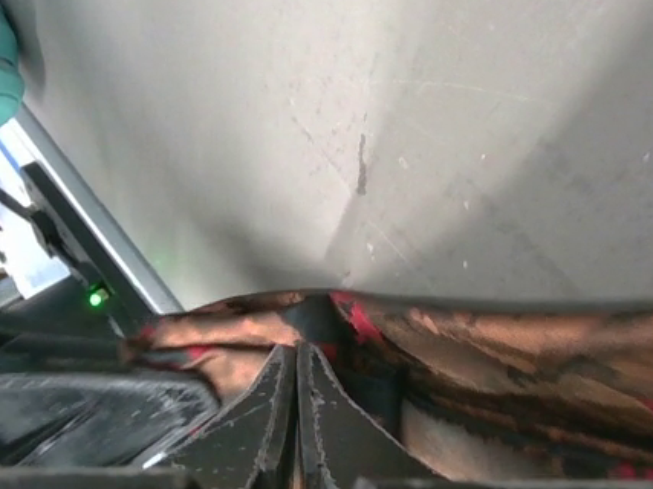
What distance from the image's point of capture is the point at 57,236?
14.27 inches

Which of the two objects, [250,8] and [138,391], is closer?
[250,8]

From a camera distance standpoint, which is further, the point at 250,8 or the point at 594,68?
the point at 250,8

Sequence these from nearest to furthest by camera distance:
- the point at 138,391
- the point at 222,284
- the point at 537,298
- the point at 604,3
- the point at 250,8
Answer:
the point at 604,3
the point at 537,298
the point at 250,8
the point at 138,391
the point at 222,284

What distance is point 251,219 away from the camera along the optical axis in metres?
0.174

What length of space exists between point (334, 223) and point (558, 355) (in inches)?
2.44

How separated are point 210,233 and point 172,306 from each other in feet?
0.332

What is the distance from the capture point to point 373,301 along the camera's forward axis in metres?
0.141

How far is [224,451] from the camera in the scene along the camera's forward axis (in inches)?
3.16

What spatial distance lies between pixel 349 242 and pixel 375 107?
38mm

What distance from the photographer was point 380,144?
11.6 centimetres

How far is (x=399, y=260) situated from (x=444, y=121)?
0.038 metres

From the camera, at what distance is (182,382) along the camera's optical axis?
0.178m

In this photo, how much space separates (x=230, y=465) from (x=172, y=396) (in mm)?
112

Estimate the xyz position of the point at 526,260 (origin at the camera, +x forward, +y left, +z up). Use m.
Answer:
(0.102, -0.034, -0.003)

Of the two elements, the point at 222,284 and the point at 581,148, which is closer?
the point at 581,148

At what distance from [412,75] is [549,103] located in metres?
0.025

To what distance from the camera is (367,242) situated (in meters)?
0.135

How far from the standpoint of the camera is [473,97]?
9.4 centimetres

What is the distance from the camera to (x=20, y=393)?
0.171m

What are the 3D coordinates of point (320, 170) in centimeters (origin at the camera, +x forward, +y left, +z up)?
(13.6, 0.1, 1.7)

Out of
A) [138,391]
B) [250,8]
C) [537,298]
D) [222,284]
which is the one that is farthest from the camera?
[222,284]

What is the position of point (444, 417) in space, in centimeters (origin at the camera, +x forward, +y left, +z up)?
(12.8, -2.5, -3.7)
